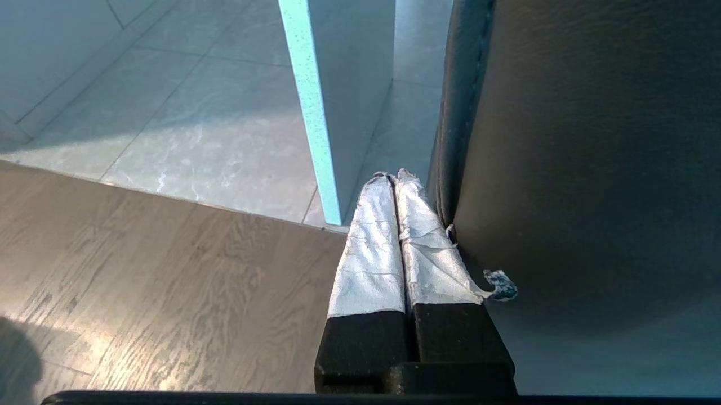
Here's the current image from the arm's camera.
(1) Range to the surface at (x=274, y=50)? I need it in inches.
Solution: Roughly 52in from the viewpoint.
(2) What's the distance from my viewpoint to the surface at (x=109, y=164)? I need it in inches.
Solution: 42in or so.
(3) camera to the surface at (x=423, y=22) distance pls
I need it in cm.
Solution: Somewhere near 135cm.
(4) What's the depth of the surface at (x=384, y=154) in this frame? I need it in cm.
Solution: Around 101cm.
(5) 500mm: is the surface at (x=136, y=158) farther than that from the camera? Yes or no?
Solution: yes
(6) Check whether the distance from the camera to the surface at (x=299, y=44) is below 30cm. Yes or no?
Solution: no
